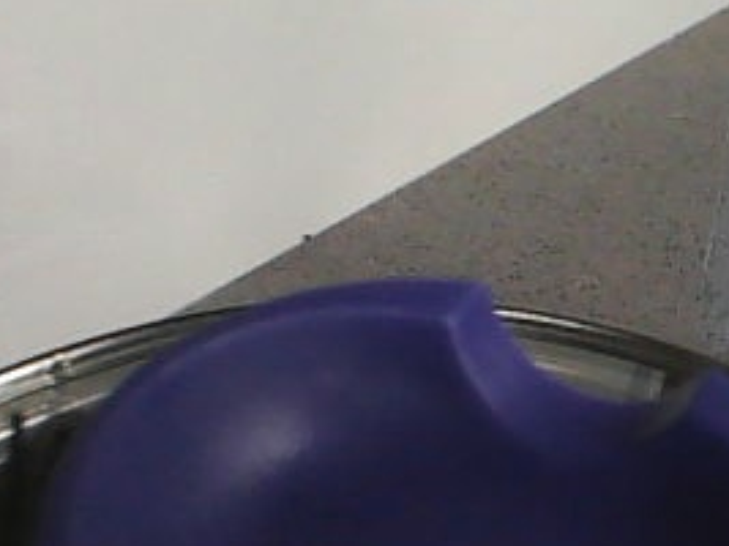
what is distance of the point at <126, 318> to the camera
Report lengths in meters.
~0.475 m.
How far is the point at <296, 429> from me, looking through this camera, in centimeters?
~10.2 cm.
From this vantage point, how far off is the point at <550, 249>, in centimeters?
~52.4 cm.
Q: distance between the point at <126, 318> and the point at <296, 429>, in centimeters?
~38.1 cm.
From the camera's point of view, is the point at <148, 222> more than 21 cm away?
Yes.
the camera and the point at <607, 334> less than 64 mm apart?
No.
